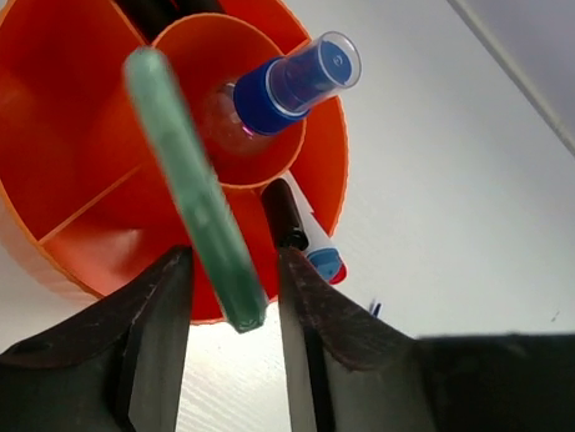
If a spotlight crossed the photo starting at the left edge, would it light the orange cup near (x=38, y=132) before or after lighting the centre?
before
Which half of the frame is the worse place to drop a tool that must not touch the orange cup near (x=38, y=132), left or right?
left
Consider two statements: the blue-capped bottle near (x=287, y=89) is to the right of the green marker near (x=177, y=151), and the blue-capped bottle near (x=287, y=89) is to the left of the green marker near (x=177, y=151). Which statement fails, the second claim or the first claim?
the second claim
Looking at a transparency of this image from its reverse side, is the green marker near (x=177, y=151) to the left or right?
right
If the orange cup near (x=38, y=132) and the green marker near (x=177, y=151) swapped places, would the orange cup near (x=38, y=132) look smaller to the camera afterward?
no
If a fog effect that thickens with distance were added to this image, which of the green marker near (x=177, y=151) or the orange cup near (x=38, y=132) would look more washed out?
the orange cup
